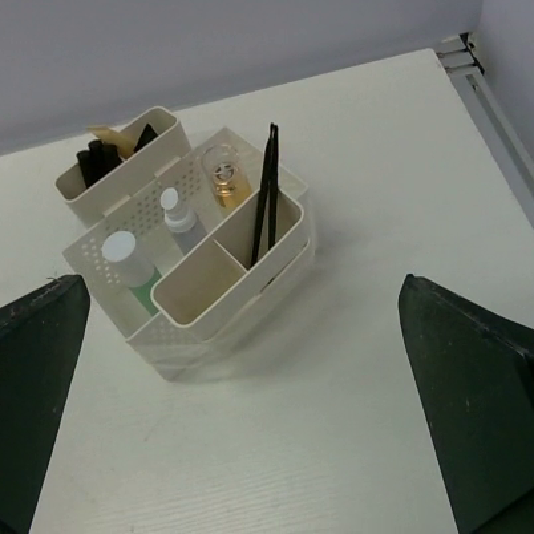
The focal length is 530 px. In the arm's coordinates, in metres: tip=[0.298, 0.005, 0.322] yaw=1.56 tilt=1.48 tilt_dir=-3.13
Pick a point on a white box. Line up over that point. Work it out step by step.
White box: at (206, 342)
Spot straight below the gripper: (330, 476)
Offset right in the picture ~ -0.081 m
Offset up in the picture ~ 0.083 m
Picture right, in the arm's axes = (cos(yaw), sin(yaw)) = (cos(1.56), sin(1.56)) = (0.011, 1.000)
Picture up, in the arm's axes = (-sin(yaw), cos(yaw)) = (-1.000, 0.011)
Move = offset right * picture right + offset up * picture up = -0.081 * (0.011, 1.000) + 0.083 * (-1.000, 0.011) = (-0.084, -0.080) m
Target = tip + move = (0.298, 0.005) + (-0.084, -0.080) = (0.214, -0.075) m
Distance to move = sqrt((-0.084)**2 + (-0.080)**2) = 0.116 m
Lined up before the move (within 0.02 m)? 0.116 >= 0.02, so no
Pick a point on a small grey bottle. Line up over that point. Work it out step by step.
Small grey bottle: at (176, 217)
Spot straight below the gripper: (330, 476)
Offset right in the picture ~ -0.112 m
Offset up in the picture ~ 0.199 m
Picture right, in the arm's axes = (cos(yaw), sin(yaw)) = (cos(1.56), sin(1.56)) = (0.011, 1.000)
Picture up, in the arm's axes = (-sin(yaw), cos(yaw)) = (-1.000, 0.011)
Move = offset right * picture right + offset up * picture up = -0.112 * (0.011, 1.000) + 0.199 * (-1.000, 0.011) = (-0.200, -0.110) m
Target = tip + move = (0.298, 0.005) + (-0.200, -0.110) = (0.098, -0.105) m
Distance to move = sqrt((-0.200)**2 + (-0.110)**2) = 0.228 m
Lined up before the move (within 0.02 m)? 0.228 >= 0.02, so no
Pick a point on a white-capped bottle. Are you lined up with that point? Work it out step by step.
White-capped bottle: at (122, 257)
Spot straight below the gripper: (330, 476)
Offset right in the picture ~ -0.145 m
Offset up in the picture ~ 0.147 m
Picture right, in the arm's axes = (cos(yaw), sin(yaw)) = (cos(1.56), sin(1.56)) = (0.011, 1.000)
Picture up, in the arm's axes = (-sin(yaw), cos(yaw)) = (-1.000, 0.011)
Move = offset right * picture right + offset up * picture up = -0.145 * (0.011, 1.000) + 0.147 * (-1.000, 0.011) = (-0.149, -0.143) m
Target = tip + move = (0.298, 0.005) + (-0.149, -0.143) = (0.149, -0.138) m
Distance to move = sqrt((-0.149)**2 + (-0.143)**2) = 0.207 m
Lined up (within 0.02 m)? 0.207 >= 0.02, so no
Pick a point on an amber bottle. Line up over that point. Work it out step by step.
Amber bottle: at (225, 178)
Spot straight below the gripper: (330, 476)
Offset right in the picture ~ -0.067 m
Offset up in the picture ~ 0.231 m
Picture right, in the arm's axes = (cos(yaw), sin(yaw)) = (cos(1.56), sin(1.56)) = (0.011, 1.000)
Picture up, in the arm's axes = (-sin(yaw), cos(yaw)) = (-1.000, 0.011)
Move = offset right * picture right + offset up * picture up = -0.067 * (0.011, 1.000) + 0.231 * (-1.000, 0.011) = (-0.232, -0.064) m
Target = tip + move = (0.298, 0.005) + (-0.232, -0.064) = (0.066, -0.059) m
Distance to move = sqrt((-0.232)**2 + (-0.064)**2) = 0.241 m
Lined up before the move (within 0.02 m)? 0.241 >= 0.02, so no
